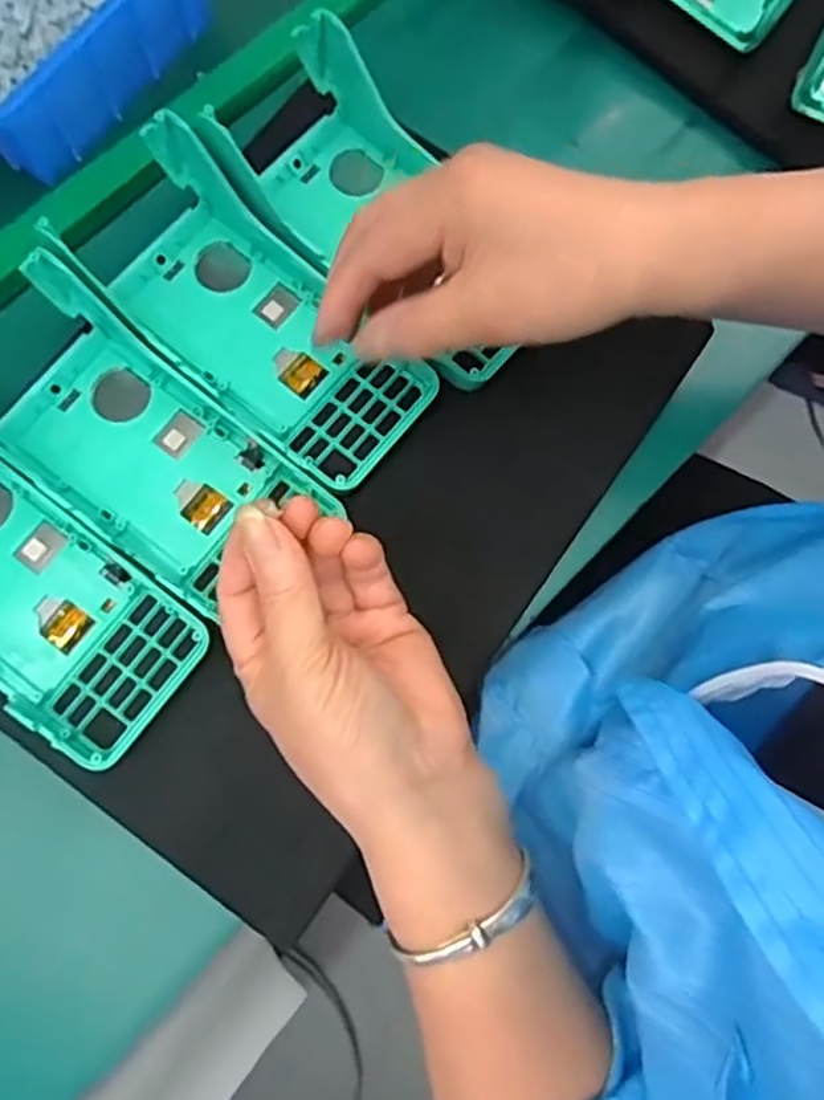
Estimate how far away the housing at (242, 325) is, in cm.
34.1
